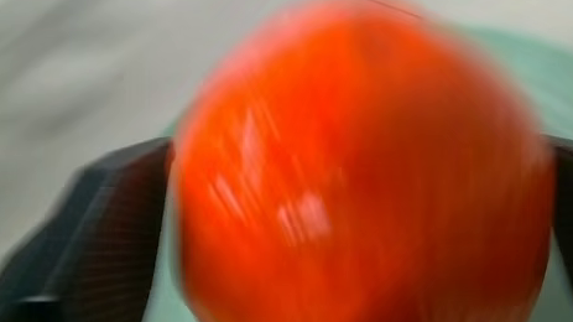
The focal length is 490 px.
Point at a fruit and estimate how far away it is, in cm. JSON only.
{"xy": [363, 177], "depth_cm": 6.4}
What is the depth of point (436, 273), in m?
0.064
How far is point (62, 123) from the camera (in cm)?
27.7
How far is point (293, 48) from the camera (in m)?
0.077
